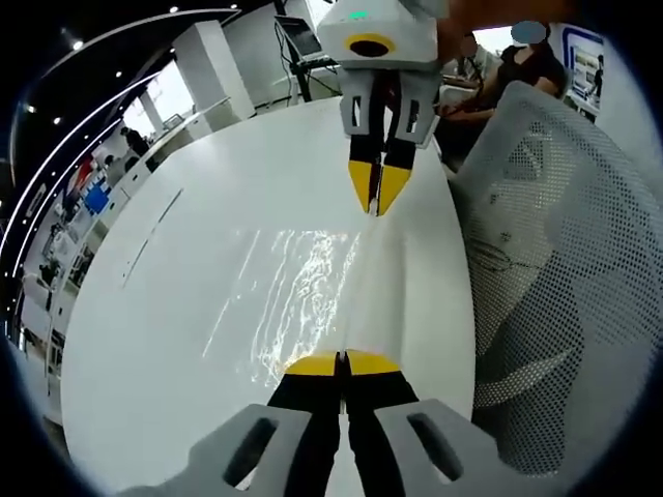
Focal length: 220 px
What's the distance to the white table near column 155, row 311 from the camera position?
The white table near column 155, row 311 sits about 0.232 meters away.
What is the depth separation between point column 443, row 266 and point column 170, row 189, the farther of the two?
That's about 0.300 meters.
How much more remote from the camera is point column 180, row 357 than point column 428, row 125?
Roughly 0.047 meters.
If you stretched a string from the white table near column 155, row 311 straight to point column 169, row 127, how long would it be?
Around 4.684 meters.
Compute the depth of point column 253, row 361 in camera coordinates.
Roughly 0.172 meters.
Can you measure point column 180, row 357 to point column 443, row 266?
I get 0.304 meters.
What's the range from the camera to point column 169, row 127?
2.820 meters, roughly.
